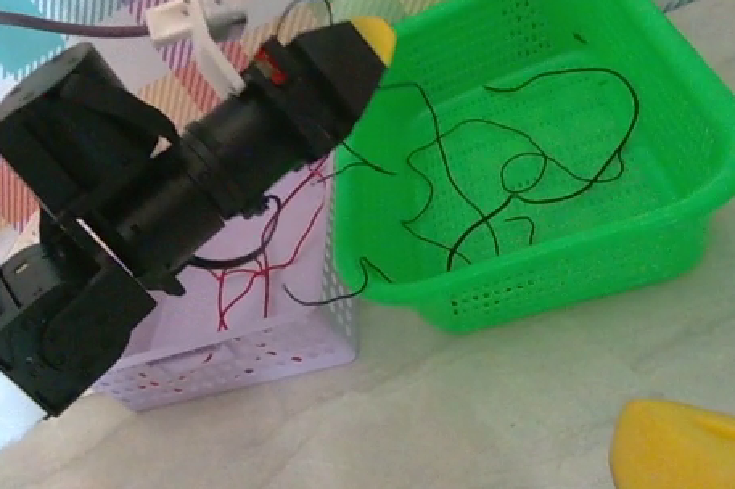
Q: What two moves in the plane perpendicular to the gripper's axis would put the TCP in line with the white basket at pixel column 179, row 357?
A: Left by 8.6 cm, then down by 26.3 cm.
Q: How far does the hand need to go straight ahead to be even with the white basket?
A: 32.7 cm.
